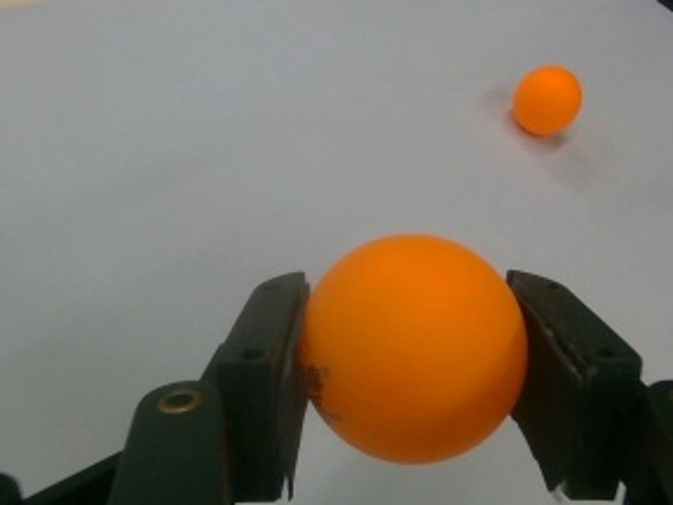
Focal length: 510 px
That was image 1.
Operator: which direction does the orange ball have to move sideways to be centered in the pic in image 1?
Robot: Left
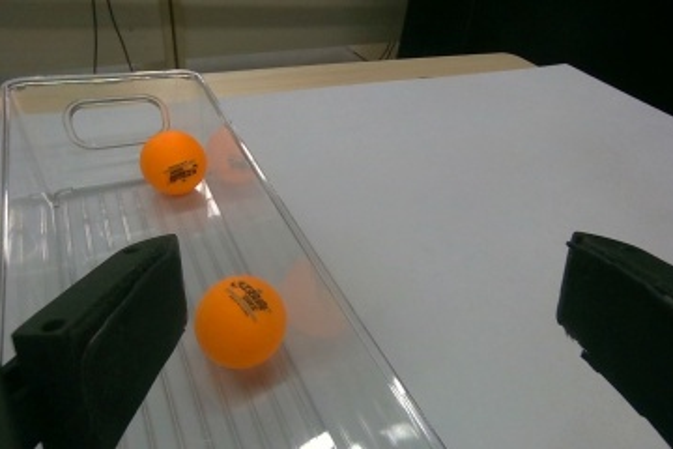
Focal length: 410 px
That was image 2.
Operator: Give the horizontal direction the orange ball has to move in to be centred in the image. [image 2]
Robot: Right
